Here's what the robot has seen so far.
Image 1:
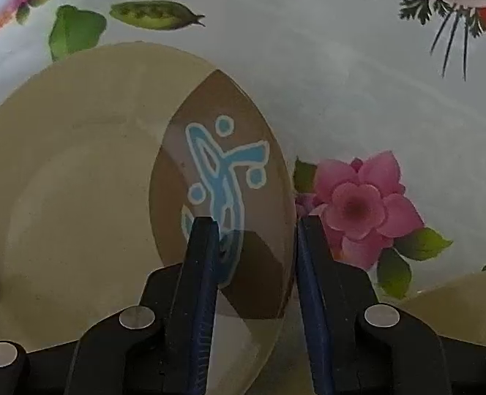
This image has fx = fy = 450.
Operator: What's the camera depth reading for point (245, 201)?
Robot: Around 0.129 meters.
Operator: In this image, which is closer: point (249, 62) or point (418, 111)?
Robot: Point (418, 111).
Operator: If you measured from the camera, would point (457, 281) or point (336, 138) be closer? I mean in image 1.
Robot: Point (457, 281).
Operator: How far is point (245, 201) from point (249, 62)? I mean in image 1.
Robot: Around 0.072 meters.
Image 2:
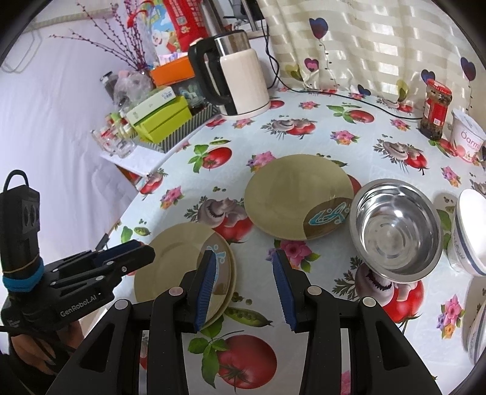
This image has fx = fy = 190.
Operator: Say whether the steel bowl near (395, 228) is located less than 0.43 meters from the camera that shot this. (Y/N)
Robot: Y.
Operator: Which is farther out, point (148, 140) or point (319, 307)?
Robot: Point (148, 140).
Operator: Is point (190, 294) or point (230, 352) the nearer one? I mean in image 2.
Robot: Point (190, 294).
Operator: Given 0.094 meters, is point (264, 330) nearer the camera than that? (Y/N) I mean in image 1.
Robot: N.
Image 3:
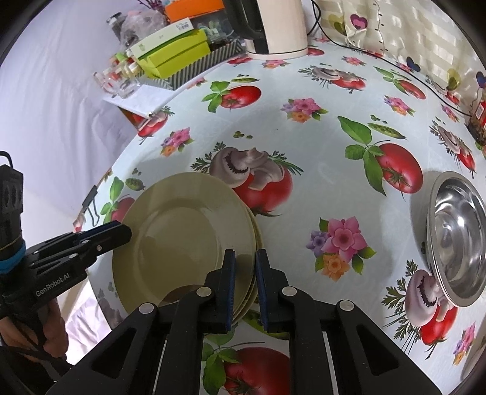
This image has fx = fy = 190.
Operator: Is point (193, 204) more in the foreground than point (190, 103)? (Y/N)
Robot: Y.
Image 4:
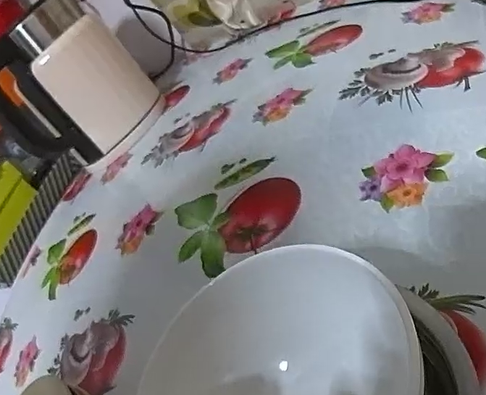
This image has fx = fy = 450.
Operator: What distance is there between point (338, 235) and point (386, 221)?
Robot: Around 0.030 meters.
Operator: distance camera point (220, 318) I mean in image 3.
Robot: Around 0.064 meters.
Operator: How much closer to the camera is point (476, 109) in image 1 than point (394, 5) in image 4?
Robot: 0.314 meters.
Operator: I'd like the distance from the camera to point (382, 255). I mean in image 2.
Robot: Around 0.166 meters.
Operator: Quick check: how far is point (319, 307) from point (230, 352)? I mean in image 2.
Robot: Around 0.153 meters.
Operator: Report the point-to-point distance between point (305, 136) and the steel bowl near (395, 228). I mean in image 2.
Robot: Around 0.233 meters.
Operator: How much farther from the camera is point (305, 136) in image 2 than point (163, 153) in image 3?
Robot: 0.086 meters.
